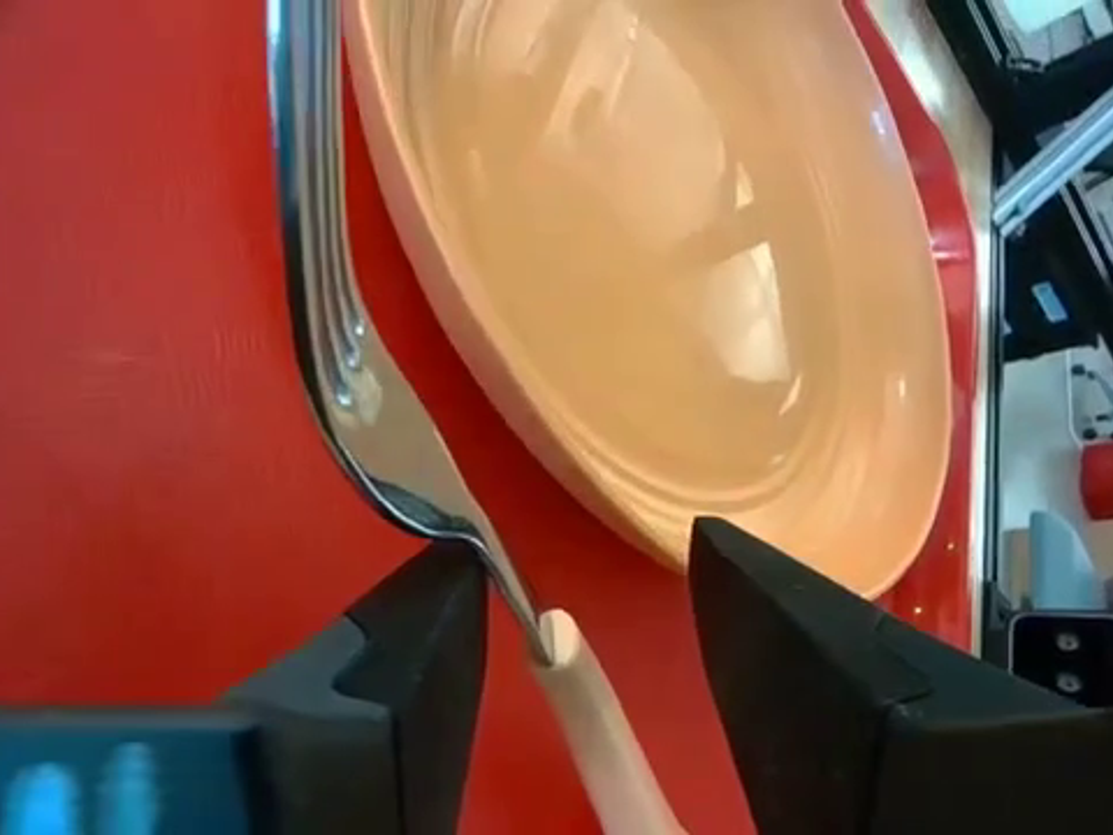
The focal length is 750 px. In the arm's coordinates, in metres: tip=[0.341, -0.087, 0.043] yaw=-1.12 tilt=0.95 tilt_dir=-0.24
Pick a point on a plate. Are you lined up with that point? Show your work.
Plate: pixel (643, 163)
Where the gripper would land, going straight down: (386, 591)
Offset right in the image ≈ 0.073 m
Offset up in the image ≈ 0.134 m
Image right, in the arm's axes = (cos(yaw), sin(yaw)) = (cos(-1.12), sin(-1.12)) = (0.436, -0.900)
Image up, in the arm's axes = (-sin(yaw), cos(yaw)) = (0.900, 0.436)
Move = offset right × image right + offset up × image up = 0.073 × (0.436, -0.900) + 0.134 × (0.900, 0.436) = (0.152, -0.007) m
New position = tip + move = (0.341, -0.087) + (0.152, -0.007) = (0.493, -0.094) m
Distance to move = √(0.152² + (-0.007)²) = 0.152 m
Lined up (within 0.02 m)? 0.152 ≥ 0.02, so no
